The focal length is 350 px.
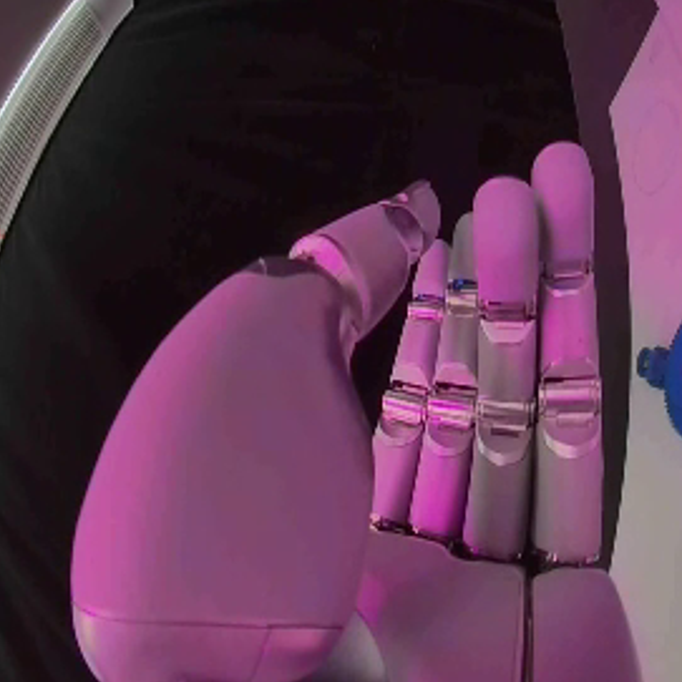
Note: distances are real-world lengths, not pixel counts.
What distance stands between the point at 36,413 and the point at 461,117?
49.11 inches

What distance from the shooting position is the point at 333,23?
881 mm

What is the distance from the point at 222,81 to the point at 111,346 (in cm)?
66.2

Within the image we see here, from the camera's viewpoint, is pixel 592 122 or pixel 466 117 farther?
pixel 466 117

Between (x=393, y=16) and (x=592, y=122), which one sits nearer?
(x=592, y=122)

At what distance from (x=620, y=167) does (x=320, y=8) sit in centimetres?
102.9

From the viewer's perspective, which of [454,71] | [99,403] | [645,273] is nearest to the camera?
[645,273]

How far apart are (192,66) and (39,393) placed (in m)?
0.888

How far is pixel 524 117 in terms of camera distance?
2.471 ft

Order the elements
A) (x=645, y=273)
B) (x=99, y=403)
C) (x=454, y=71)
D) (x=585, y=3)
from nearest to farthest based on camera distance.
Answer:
(x=645, y=273) < (x=585, y=3) < (x=99, y=403) < (x=454, y=71)

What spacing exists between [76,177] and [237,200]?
2.001 feet

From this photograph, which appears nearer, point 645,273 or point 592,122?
point 645,273

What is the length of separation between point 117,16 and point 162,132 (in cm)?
78.3

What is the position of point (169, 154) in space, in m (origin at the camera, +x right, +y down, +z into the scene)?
(-0.463, -0.401, 0.813)

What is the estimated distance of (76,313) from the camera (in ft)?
2.393

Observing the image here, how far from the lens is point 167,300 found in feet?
2.335

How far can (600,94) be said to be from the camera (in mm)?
283

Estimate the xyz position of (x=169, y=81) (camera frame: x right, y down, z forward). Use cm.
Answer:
(-54.2, -65.3, 89.2)

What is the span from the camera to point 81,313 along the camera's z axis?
728 mm

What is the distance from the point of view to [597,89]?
0.944ft

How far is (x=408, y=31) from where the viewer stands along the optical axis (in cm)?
85.1

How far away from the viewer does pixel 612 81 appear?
0.834 feet

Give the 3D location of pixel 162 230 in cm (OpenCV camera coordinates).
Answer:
(-43.5, -21.4, 75.7)
